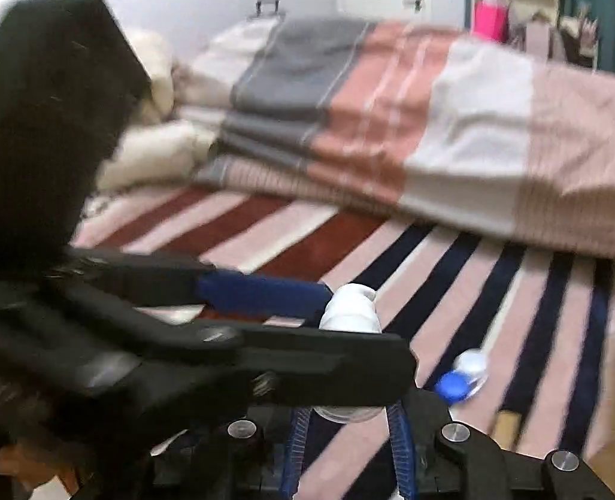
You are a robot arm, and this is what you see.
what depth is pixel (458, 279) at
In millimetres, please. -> about 424 mm
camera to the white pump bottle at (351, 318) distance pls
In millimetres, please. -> about 126 mm
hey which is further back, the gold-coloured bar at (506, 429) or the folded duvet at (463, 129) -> the folded duvet
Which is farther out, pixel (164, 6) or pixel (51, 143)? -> pixel (164, 6)
